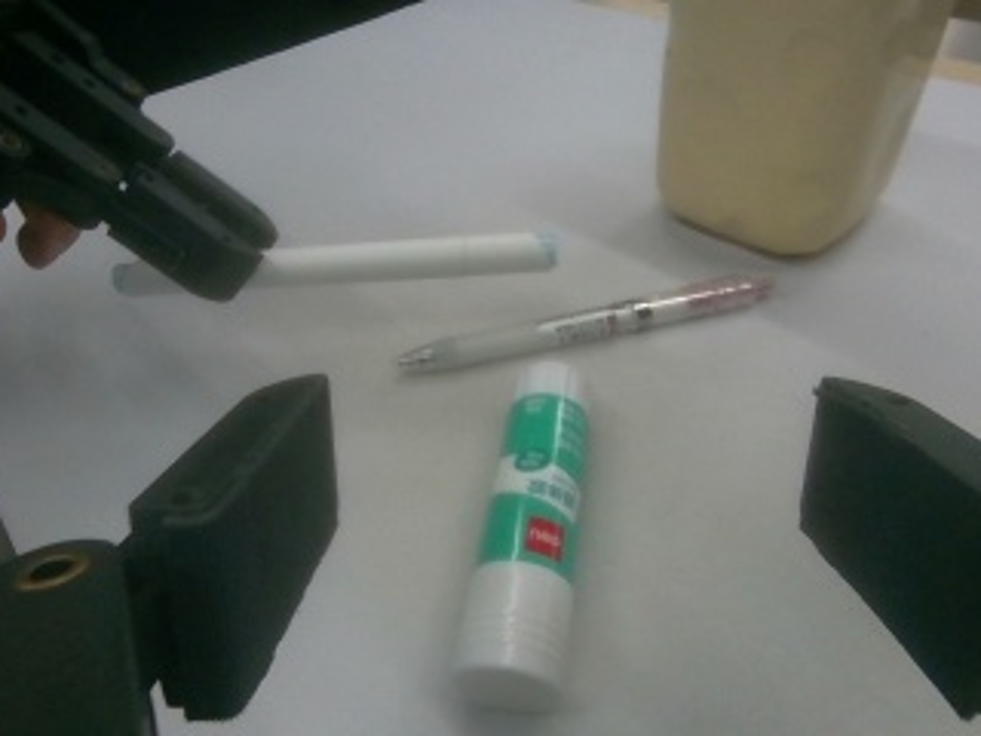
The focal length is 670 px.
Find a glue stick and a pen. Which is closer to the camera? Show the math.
Glue stick: at (510, 648), depth ≈ 14.3 cm
Pen: at (721, 295), depth ≈ 25.2 cm
Depths: 14.3 < 25.2
Closer: glue stick
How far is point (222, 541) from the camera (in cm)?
6.5
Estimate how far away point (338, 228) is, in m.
0.318
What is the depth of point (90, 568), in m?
0.060
